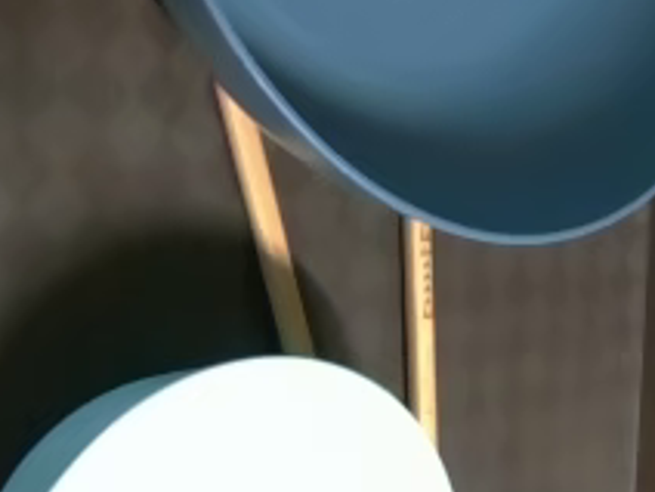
Q: At what distance from the camera does pixel (x=60, y=208) appear in inches?
A: 9.0 in
Q: For this image, determine the depth of pixel (x=631, y=487). Give it in inches.
A: 14.2 in
Q: Give the depth of pixel (x=427, y=345) relative to the camera. Give it in inches.
A: 11.5 in
Q: Taking depth into account, what's the distance between pixel (x=573, y=292) and pixel (x=427, y=345) in inches?
A: 2.7 in
